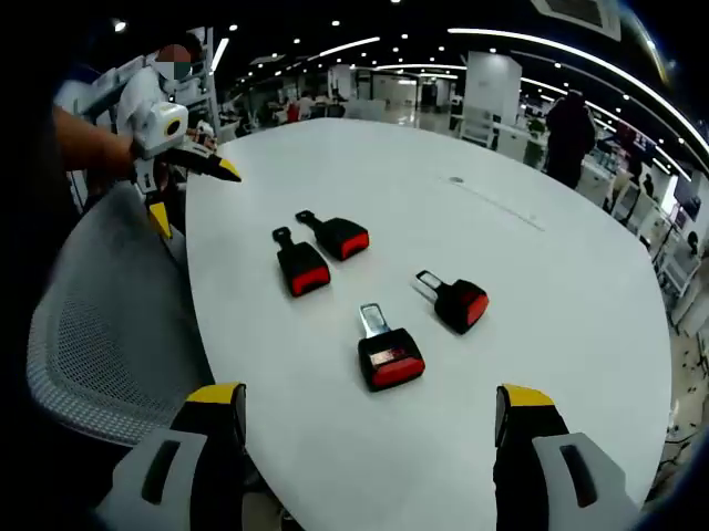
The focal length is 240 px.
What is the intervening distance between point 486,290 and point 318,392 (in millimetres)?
245

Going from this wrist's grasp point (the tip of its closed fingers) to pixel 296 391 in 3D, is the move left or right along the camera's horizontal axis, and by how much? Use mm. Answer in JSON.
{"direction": "left", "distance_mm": 66}

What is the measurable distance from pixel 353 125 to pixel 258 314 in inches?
49.79

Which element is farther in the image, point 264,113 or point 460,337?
point 264,113

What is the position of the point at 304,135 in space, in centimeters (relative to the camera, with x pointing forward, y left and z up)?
(98.1, 28.3, 68.3)

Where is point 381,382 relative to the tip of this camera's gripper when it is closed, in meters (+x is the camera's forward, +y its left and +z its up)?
(0.067, -0.013, -0.033)

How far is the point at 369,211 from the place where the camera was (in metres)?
0.421

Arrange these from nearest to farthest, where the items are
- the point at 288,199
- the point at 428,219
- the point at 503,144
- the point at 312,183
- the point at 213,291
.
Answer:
the point at 213,291, the point at 428,219, the point at 288,199, the point at 312,183, the point at 503,144

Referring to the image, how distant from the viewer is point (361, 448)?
16.1cm

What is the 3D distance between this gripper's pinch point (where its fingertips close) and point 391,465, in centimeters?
10.3

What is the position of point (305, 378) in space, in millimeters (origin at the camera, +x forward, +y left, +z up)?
(208, 55, -101)

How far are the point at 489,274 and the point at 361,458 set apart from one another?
288 millimetres

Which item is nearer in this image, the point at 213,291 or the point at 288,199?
the point at 213,291

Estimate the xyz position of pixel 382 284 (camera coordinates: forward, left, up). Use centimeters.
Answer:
(29.5, -2.6, -1.2)

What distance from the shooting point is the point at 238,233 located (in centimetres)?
37.8

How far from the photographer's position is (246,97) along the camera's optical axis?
374.0 centimetres

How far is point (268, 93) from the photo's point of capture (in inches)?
152.99

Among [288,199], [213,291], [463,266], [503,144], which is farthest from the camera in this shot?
[503,144]

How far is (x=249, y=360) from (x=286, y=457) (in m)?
0.109

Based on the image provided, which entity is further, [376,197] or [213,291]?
[376,197]

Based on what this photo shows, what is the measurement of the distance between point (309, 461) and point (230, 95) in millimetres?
6089

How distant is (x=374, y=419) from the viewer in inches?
7.10

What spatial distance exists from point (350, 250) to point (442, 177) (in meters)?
0.410

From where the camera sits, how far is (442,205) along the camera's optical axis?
1.482 feet

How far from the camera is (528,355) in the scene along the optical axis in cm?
21.5

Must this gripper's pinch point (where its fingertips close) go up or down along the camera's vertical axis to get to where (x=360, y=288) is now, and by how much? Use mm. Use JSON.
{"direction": "up", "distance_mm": 46}

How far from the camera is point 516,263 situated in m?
0.328
